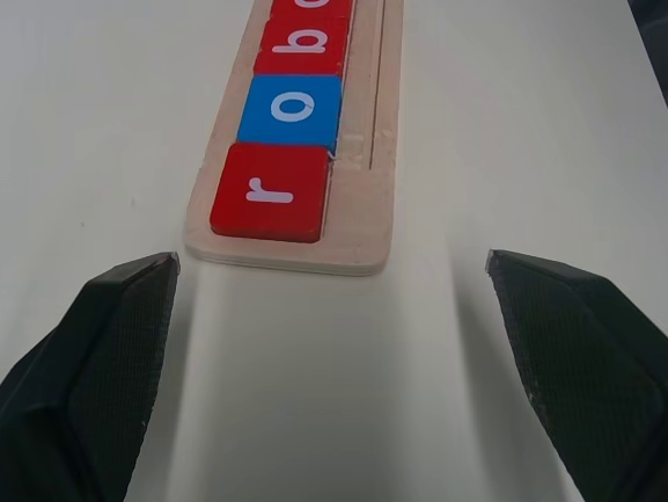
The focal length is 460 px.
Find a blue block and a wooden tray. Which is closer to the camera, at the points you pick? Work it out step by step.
Blue block: pixel (291, 108), depth ≈ 14.9 cm
Wooden tray: pixel (352, 247), depth ≈ 12.5 cm
Depths: 12.5 < 14.9
Answer: wooden tray
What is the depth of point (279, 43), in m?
0.167
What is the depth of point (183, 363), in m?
0.119
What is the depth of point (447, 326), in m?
0.117
